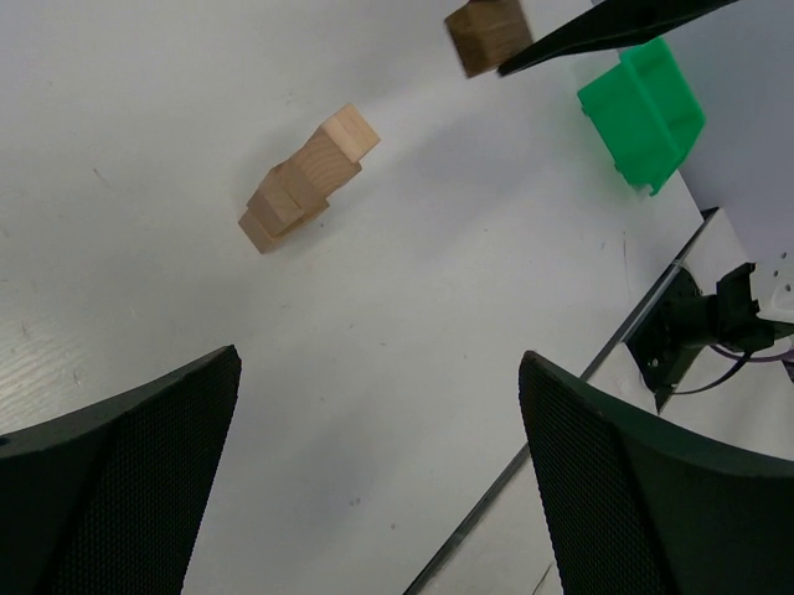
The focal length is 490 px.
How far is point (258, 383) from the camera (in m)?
0.354
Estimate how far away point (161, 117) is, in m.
0.355
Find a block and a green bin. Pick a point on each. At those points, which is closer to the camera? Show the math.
Block: pixel (345, 127), depth ≈ 29.2 cm
Green bin: pixel (646, 114), depth ≈ 60.2 cm
Compare the depths: 29.2 < 60.2
Closer to the camera: block
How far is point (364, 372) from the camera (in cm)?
40.0
